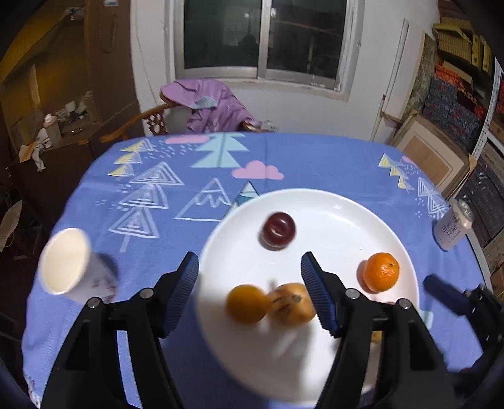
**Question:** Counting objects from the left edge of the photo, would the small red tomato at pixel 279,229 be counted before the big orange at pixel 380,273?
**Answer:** Yes.

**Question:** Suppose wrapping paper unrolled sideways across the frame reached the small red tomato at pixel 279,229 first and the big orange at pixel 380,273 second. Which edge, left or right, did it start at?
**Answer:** Left.

